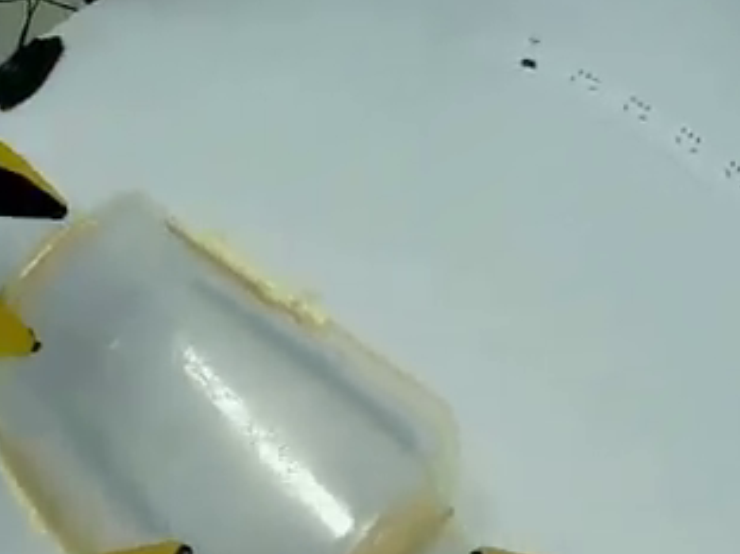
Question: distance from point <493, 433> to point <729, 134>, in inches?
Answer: 11.5

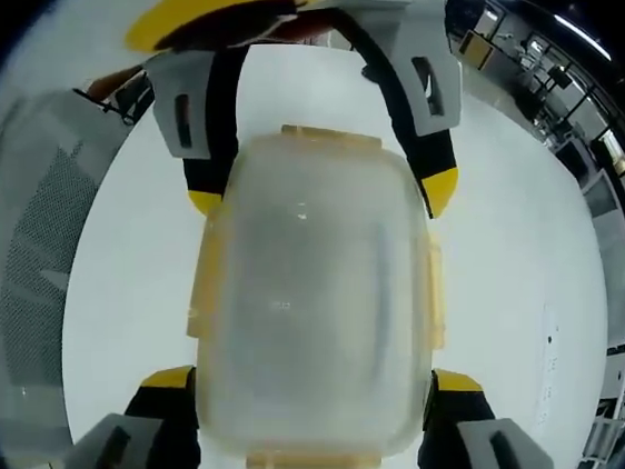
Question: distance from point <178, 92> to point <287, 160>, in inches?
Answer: 4.7

